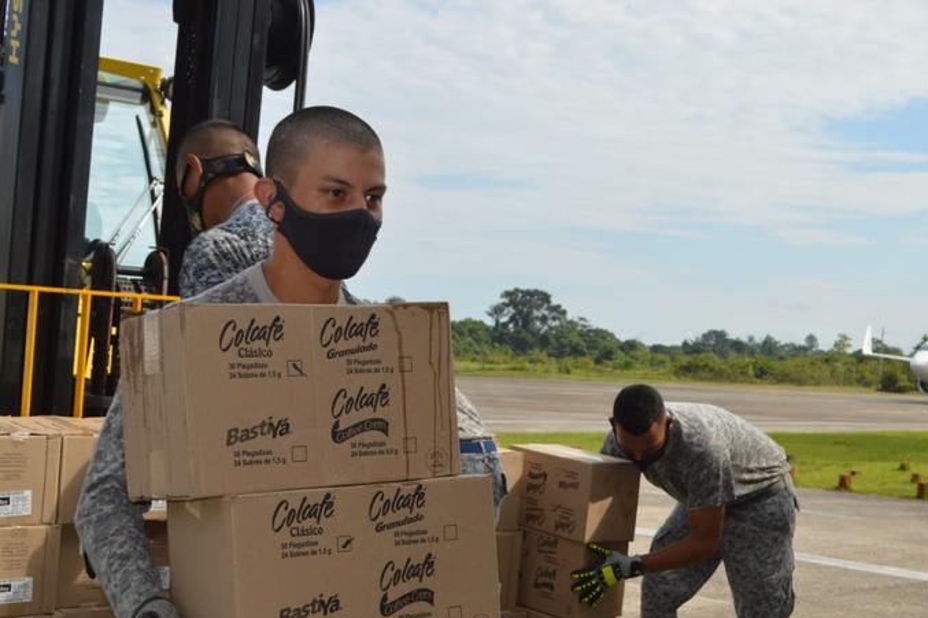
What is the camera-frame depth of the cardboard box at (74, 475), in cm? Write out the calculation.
Opposite edges: (77, 418), (72, 522)
True span parallel to the image plane: about 35.6 cm
Apparent span = sqrt((77 - 72)^2 + (522 - 418)^2) = 104 px
Focal length: about 1250 px
Distance = focal length * true span / apparent span = 1250 * 35.6 / 104 = 427.9 cm
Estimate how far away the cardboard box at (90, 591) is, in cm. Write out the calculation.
Opposite edges: (56, 565), (168, 565)
True span parallel to the image plane: about 37.9 cm
Apparent span = 168 - 56 = 112 px
Distance = focal length * true span / apparent span = 1250 * 37.9 / 112 = 423.0 cm
